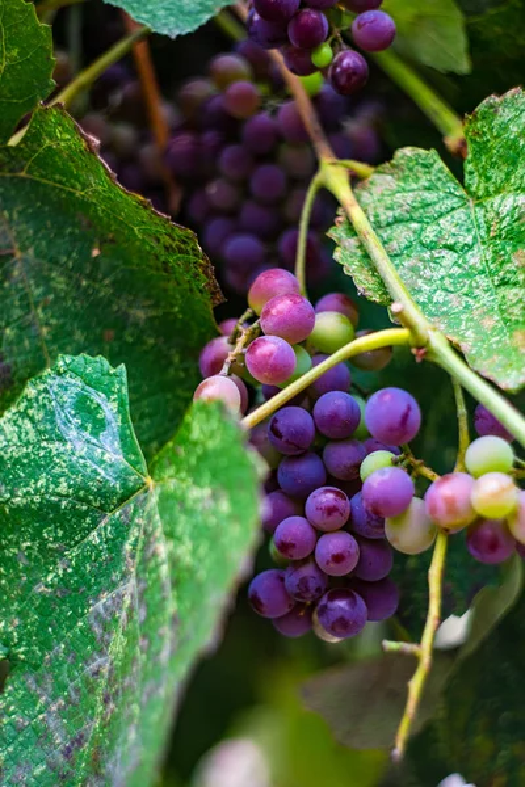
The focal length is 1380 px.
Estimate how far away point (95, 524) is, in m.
0.402
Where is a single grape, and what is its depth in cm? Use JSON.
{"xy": [450, 501], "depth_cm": 36.3}
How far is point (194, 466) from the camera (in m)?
0.369
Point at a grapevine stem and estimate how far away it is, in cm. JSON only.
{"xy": [424, 645], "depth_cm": 35.7}
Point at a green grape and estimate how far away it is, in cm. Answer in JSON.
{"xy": [488, 455], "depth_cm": 36.4}
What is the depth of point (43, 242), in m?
0.472
